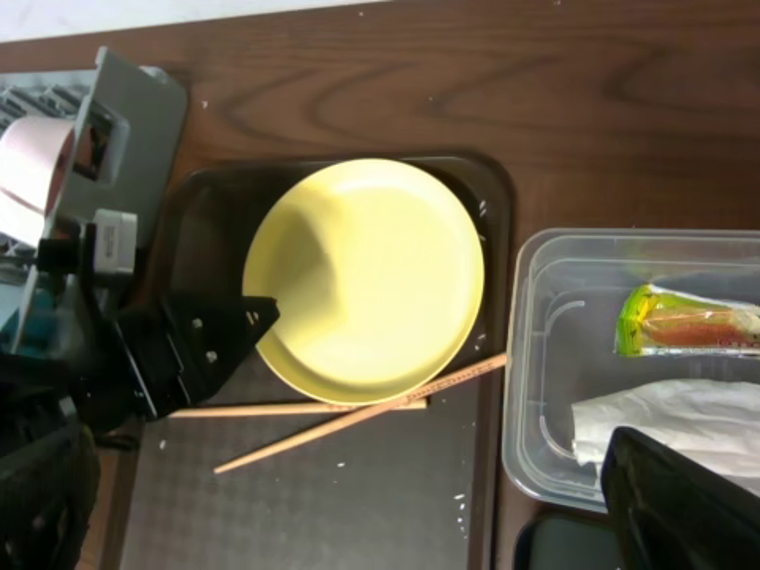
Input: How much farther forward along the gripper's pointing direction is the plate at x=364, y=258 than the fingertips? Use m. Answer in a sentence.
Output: The axial distance from the jaws to the plate at x=364, y=258 is 0.297 m.
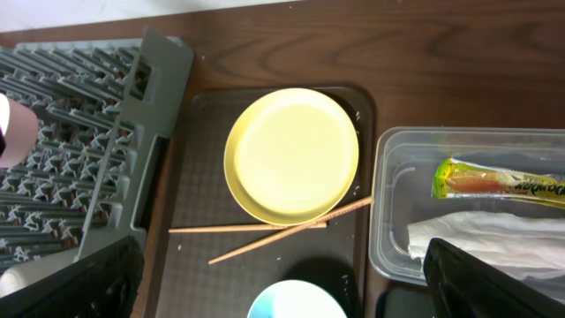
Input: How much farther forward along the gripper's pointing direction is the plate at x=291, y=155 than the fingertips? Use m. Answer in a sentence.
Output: The axial distance from the jaws to the plate at x=291, y=155 is 0.289 m.
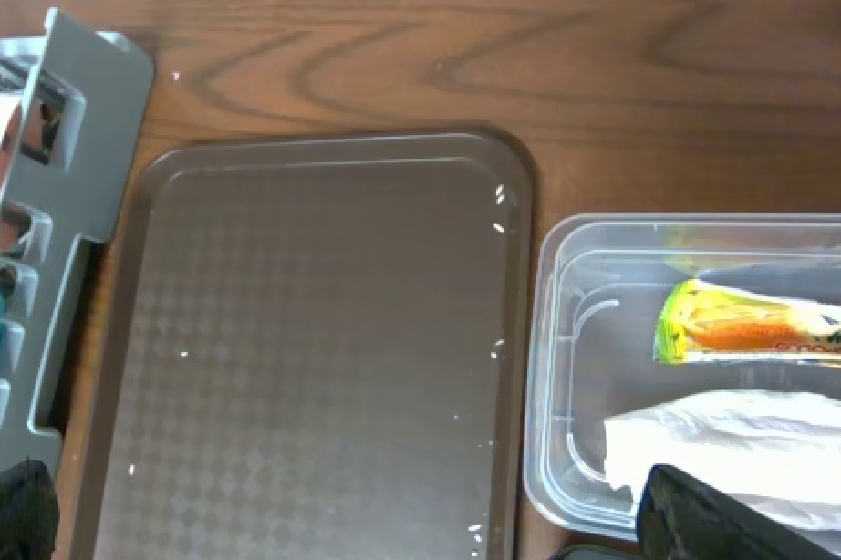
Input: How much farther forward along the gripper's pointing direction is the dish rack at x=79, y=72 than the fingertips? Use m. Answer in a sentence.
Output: The axial distance from the jaws to the dish rack at x=79, y=72 is 0.379 m.
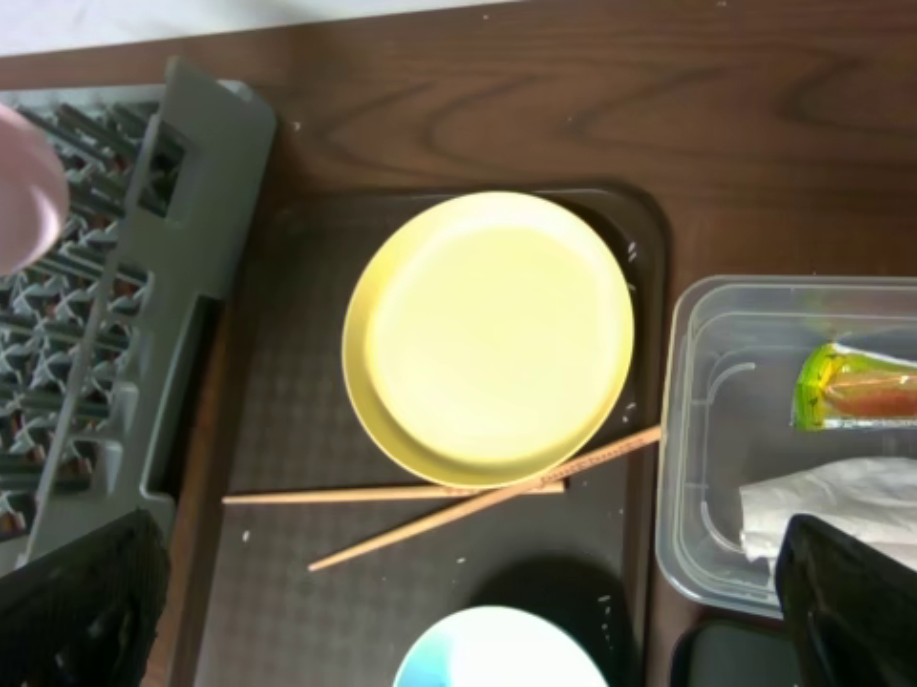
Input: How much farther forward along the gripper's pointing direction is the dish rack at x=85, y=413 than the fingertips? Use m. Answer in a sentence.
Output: The axial distance from the jaws to the dish rack at x=85, y=413 is 0.256 m.
